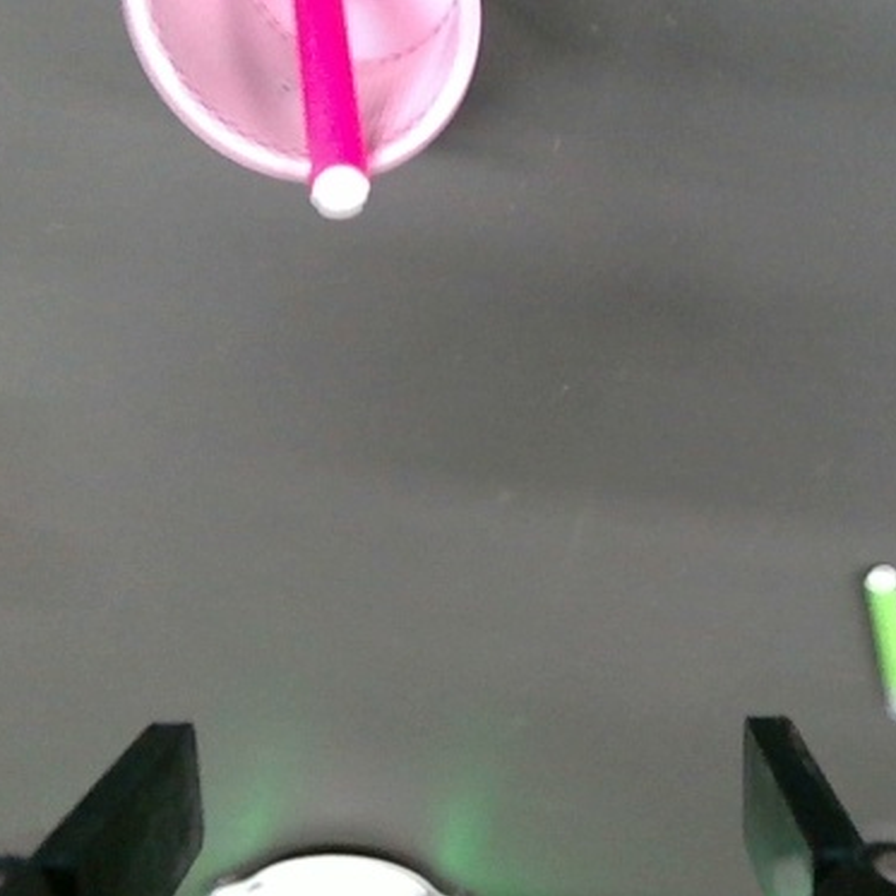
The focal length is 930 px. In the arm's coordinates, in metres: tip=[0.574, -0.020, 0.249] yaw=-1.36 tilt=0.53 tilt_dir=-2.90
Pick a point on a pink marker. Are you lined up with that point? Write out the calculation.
Pink marker: at (330, 111)
Spot straight below the gripper: (491, 212)
Error right in the image ≈ -0.039 m
Error up in the image ≈ 0.072 m
Image right, in the arm's axes = (cos(yaw), sin(yaw)) = (cos(-1.36), sin(-1.36)) = (0.209, -0.978)
Image up, in the arm's axes = (-sin(yaw), cos(yaw)) = (0.978, 0.209)
Move = error right · image right + error up · image up = -0.039 · (0.209, -0.978) + 0.072 · (0.978, 0.209) = (0.062, 0.053) m
New position = tip + move = (0.574, -0.020) + (0.062, 0.053) = (0.636, 0.033) m
Length of the move = √(0.062² + 0.053²) = 0.082 m
Lined up (within 0.02 m)? 0.082 ≥ 0.02, so no
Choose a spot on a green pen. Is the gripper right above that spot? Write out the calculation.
Green pen: at (880, 584)
Spot straight below the gripper: (491, 212)
Error right in the image ≈ 0.198 m
Error up in the image ≈ -0.216 m
Image right, in the arm's axes = (cos(yaw), sin(yaw)) = (cos(-1.36), sin(-1.36)) = (0.209, -0.978)
Image up, in the arm's axes = (-sin(yaw), cos(yaw)) = (0.978, 0.209)
Move = error right · image right + error up · image up = 0.198 · (0.209, -0.978) + (-0.216) · (0.978, 0.209) = (-0.170, -0.239) m
New position = tip + move = (0.574, -0.020) + (-0.170, -0.239) = (0.404, -0.259) m
Length of the move = √((-0.170)² + (-0.239)²) = 0.293 m
Lined up (within 0.02 m)? 0.293 ≥ 0.02, so no
